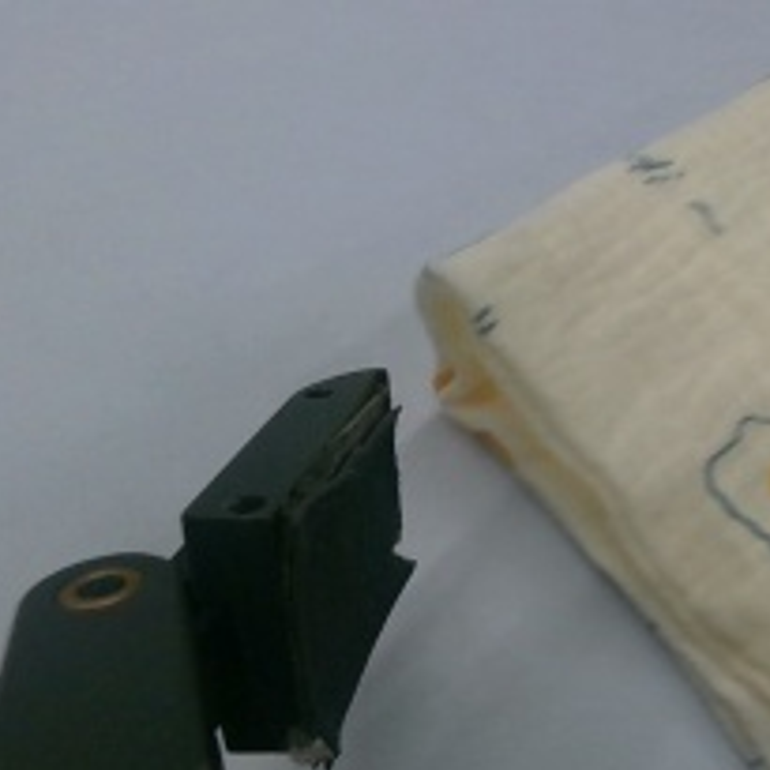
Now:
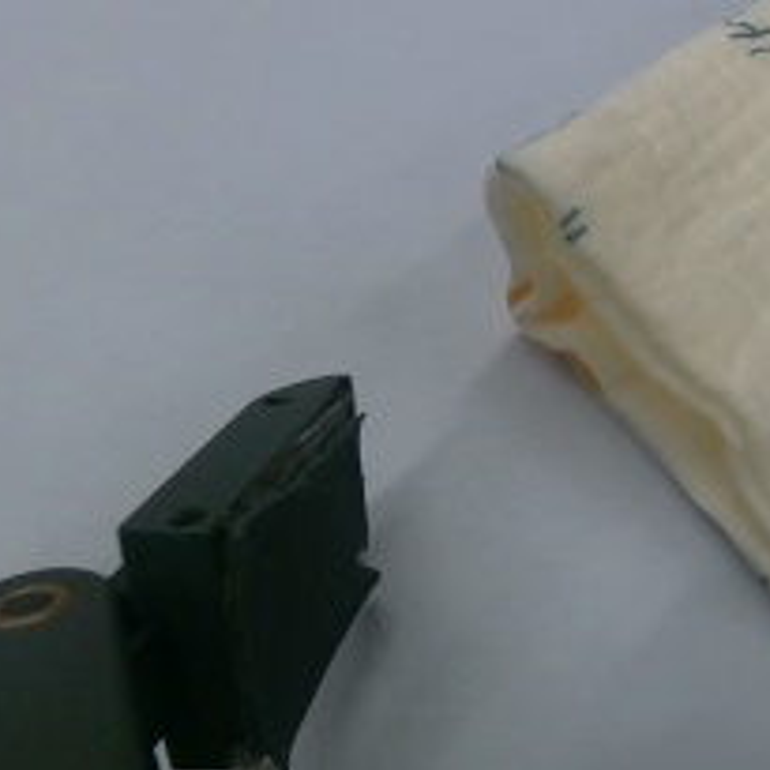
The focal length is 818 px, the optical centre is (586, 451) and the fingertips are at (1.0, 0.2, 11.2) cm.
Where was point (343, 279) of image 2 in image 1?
[281, 364]
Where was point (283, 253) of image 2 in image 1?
[226, 339]
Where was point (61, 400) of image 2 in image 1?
[13, 466]
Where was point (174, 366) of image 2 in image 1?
[124, 437]
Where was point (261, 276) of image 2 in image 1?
[205, 358]
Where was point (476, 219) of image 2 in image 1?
[400, 315]
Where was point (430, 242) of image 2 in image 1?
[359, 334]
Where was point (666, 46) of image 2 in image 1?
[574, 177]
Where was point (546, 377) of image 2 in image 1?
[466, 453]
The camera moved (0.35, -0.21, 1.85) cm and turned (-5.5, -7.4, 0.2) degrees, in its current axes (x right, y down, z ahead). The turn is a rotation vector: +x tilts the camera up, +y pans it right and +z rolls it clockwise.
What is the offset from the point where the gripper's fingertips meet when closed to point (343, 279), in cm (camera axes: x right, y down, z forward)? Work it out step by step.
Same point in image 1: (281, 364)
Lens distortion: small
Corrected for the turn = (281, 364) rotated by (5.5, 7.4, -0.2) degrees = (393, 289)
Parallax in x = 393 - 343 = 50 px
Pixels from centre = 393 - 586 = -193 px
Depth = (focal length * move right - pixels from centre * move ahead) / parallax = (818 * 0.35 - (-193) * 1.85) / 50 = (286.3 - (-357.05)) / 50 = 643.35 / 50 = 12.9 cm
Right of the camera = (x - centre x) * depth / focal length = (343 - 586) * 12.9 / 818 = -3.8 cm
Down from the camera = (y - centre y) * depth / focal length = (279 - 451) * 12.9 / 818 = -2.7 cm
From the fingertips = (right, down, depth) - fingertips = (-3.8, -2.7, 12.9) - (1.0, 0.2, 11.2) = (-4.8, -2.9, 1.7) cm
Would closing now pinch that exact spot? no
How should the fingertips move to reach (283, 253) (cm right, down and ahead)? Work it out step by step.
Same point in image 1: (226, 339)
Lens distortion: small
Corrected for the turn = (226, 339) rotated by (5.5, 7.4, -0.2) degrees = (341, 266)
Parallax in x = 341 - 283 = 58 px
Pixels from centre = 341 - 586 = -245 px
Depth = (focal length * move right - pixels from centre * move ahead) / parallax = (818 * 0.35 - (-245) * 1.85) / 58 = (286.3 - (-453.25)) / 58 = 739.55 / 58 = 12.8 cm
Right of the camera = (x - centre x) * depth / focal length = (283 - 586) * 12.8 / 818 = -4.7 cm
Down from the camera = (y - centre y) * depth / focal length = (253 - 451) * 12.8 / 818 = -3.1 cm
From the fingertips = (right, down, depth) - fingertips = (-4.7, -3.1, 12.8) - (1.0, 0.2, 11.2) = (-5.7, -3.3, 1.6) cm
Would closing now pinch that exact spot? no
